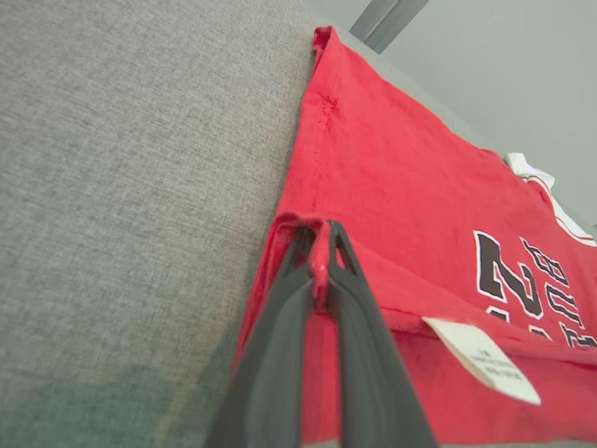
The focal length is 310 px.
the camera and the spot at (376, 128) more than 9.4 centimetres apart?
Options: Yes | No
Yes
Which is closer to where the photo was taken from, the spot at (303, 186) or the spot at (460, 225)?
Options: the spot at (303, 186) | the spot at (460, 225)
the spot at (303, 186)
When you look at this photo, can you tell me which of the two, the spot at (584, 361) or the spot at (215, 384), is positioned farther away from the camera that took it?
Options: the spot at (584, 361) | the spot at (215, 384)
the spot at (584, 361)
